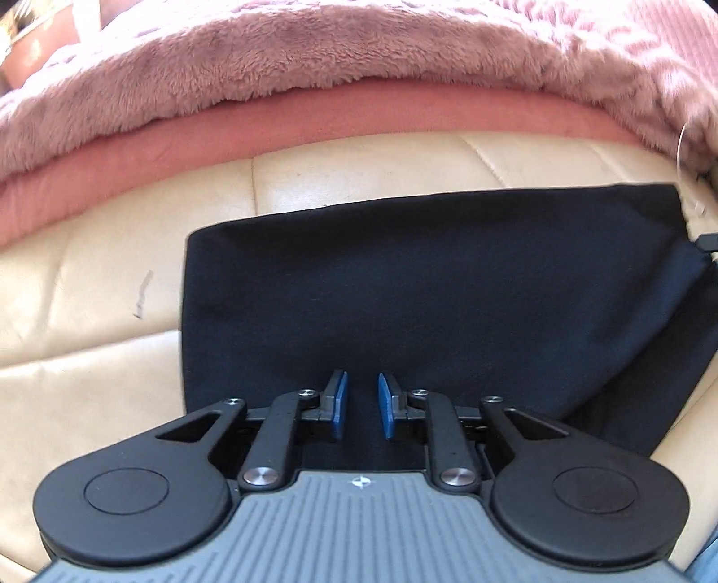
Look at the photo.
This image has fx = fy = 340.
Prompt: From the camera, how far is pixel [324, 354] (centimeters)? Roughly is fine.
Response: ~17 centimeters

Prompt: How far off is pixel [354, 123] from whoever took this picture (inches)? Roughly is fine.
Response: ~12 inches

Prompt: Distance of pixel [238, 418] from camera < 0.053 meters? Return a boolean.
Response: False

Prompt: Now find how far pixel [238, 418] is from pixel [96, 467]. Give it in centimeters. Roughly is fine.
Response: ~4 centimeters

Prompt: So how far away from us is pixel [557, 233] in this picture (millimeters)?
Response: ~183 millimeters

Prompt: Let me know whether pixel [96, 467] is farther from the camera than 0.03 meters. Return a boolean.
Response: True

